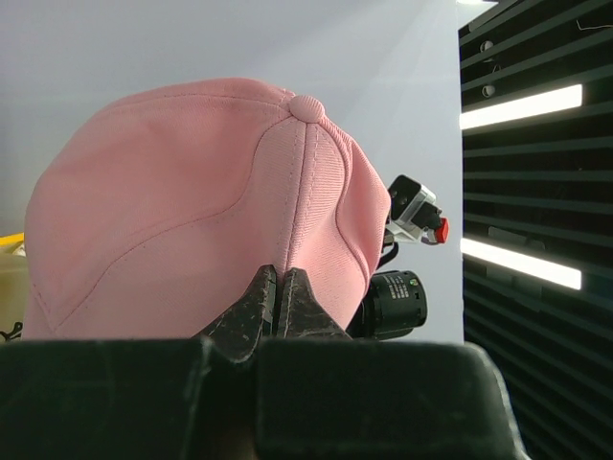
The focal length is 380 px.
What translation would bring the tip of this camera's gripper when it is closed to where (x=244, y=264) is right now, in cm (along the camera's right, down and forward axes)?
(-1.7, -0.5, 0.2)

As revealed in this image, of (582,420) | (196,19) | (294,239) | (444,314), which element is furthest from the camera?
(582,420)

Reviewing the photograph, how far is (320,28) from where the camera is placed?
77.3 cm

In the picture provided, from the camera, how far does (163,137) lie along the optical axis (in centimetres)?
16.4

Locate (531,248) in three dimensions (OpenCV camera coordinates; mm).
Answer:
(1417, 92, 2278)

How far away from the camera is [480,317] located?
8.886 feet

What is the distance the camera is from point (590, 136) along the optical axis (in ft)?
6.00

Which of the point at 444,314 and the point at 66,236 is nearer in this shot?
the point at 66,236

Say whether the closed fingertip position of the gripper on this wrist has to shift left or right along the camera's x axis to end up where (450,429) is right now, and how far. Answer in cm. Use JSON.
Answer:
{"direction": "right", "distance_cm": 1.7}

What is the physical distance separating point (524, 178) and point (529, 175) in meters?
0.06

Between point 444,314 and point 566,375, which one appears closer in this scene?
point 444,314

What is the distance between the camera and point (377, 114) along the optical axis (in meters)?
0.82

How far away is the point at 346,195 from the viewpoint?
0.553 ft

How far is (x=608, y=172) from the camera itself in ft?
5.68

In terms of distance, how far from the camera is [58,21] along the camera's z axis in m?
0.68

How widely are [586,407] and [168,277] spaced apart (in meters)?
2.51

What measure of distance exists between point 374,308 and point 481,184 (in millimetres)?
2635

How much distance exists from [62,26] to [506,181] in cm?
244.5

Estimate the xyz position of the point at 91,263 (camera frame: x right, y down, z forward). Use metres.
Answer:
(-0.089, 0.013, 0.160)

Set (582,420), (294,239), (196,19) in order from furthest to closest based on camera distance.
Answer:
1. (582,420)
2. (196,19)
3. (294,239)

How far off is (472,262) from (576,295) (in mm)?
895

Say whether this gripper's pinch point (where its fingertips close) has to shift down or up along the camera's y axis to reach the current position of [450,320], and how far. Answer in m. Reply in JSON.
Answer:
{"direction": "down", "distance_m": 0.201}

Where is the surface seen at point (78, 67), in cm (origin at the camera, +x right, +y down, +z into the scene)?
(-41.6, -31.2, 70.0)

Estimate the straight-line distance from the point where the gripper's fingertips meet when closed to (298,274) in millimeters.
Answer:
19

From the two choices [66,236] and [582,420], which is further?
[582,420]

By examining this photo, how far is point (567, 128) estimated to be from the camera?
1942 millimetres

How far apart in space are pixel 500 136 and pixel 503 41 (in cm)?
56.5
